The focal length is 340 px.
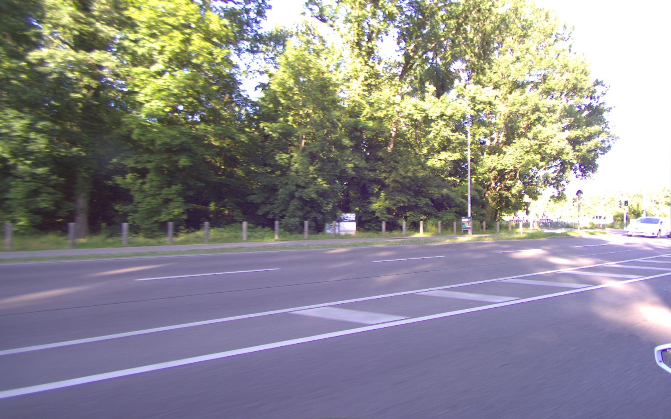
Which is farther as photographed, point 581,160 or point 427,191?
point 581,160

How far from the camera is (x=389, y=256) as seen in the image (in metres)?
10.3

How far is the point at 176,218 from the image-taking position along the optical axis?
17960 mm

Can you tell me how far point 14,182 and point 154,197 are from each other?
16.3 ft

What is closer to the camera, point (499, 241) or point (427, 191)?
point (499, 241)

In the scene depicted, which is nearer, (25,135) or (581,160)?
(25,135)

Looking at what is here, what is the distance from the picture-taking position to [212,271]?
23.8 feet

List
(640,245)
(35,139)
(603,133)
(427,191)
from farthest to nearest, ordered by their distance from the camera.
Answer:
(603,133) → (427,191) → (640,245) → (35,139)

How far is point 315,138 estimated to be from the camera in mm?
22120

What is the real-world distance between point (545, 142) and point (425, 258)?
59.3 feet

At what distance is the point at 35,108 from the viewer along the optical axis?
51.0 feet

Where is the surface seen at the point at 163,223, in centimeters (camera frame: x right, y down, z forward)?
(-888, 59, 1746)

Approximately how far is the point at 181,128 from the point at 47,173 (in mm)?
5907

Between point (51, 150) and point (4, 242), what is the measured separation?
182 inches

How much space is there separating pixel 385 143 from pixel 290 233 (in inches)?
380

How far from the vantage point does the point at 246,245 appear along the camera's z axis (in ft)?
40.1

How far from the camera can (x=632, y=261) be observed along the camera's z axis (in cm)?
1055

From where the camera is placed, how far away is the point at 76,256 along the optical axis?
906 cm

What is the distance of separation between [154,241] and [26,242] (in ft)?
13.7

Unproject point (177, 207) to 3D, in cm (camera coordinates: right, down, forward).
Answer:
(-751, -18, 1610)

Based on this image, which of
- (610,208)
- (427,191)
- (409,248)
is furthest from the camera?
(610,208)

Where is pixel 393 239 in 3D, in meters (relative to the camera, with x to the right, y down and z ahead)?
(2.54, 1.20, 15.80)

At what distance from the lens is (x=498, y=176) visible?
30.2 m
